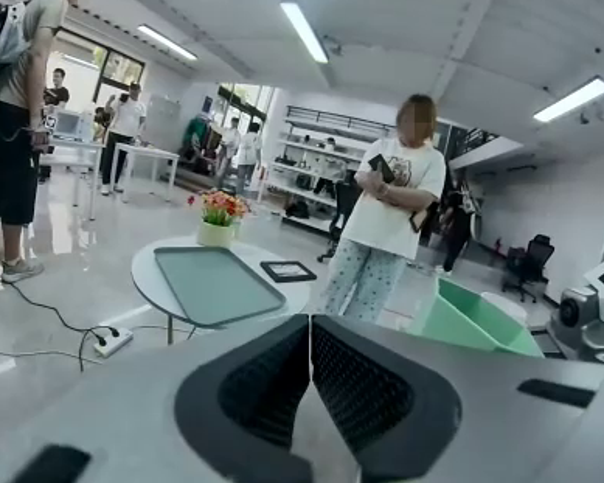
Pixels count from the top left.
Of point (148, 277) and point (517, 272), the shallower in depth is point (148, 277).
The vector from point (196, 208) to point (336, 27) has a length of 3.23m.
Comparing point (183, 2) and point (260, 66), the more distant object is point (260, 66).
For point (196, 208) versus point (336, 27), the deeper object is point (196, 208).
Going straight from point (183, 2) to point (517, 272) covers 6.92m.
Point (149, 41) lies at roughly 3.16m from the camera.
